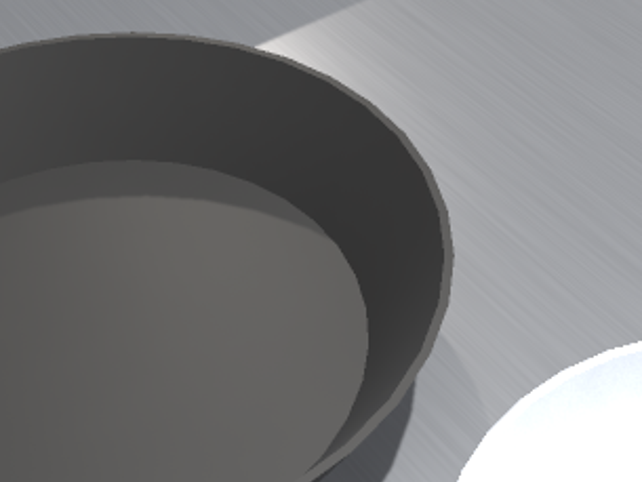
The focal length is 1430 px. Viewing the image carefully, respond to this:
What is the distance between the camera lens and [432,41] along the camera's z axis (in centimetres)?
60.5

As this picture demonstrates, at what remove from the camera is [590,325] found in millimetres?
483

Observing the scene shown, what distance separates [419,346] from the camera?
1.379 feet

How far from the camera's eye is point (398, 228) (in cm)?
47.9

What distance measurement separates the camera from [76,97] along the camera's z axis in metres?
0.542

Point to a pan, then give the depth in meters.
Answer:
(26, 325), 0.486 meters

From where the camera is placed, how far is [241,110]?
1.748 feet

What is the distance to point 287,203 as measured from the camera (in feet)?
1.728
